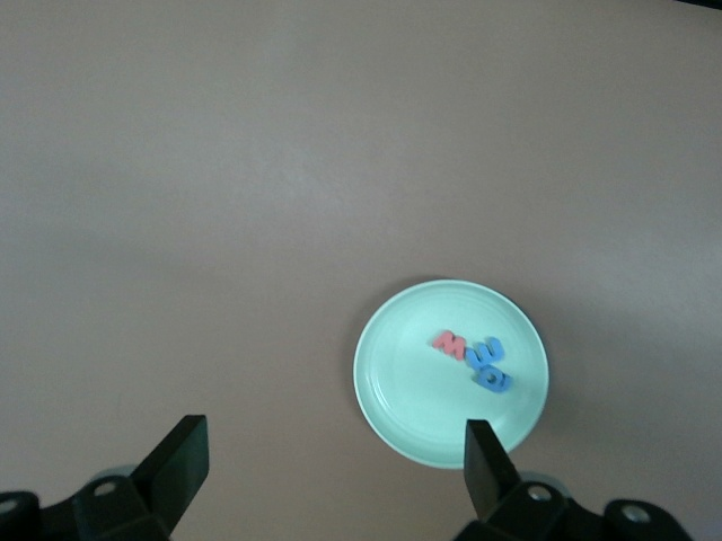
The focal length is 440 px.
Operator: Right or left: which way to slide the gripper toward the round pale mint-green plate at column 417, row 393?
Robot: right
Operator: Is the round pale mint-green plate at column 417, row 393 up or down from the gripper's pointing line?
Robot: down
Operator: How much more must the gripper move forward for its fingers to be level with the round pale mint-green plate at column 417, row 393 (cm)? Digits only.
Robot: 30.8
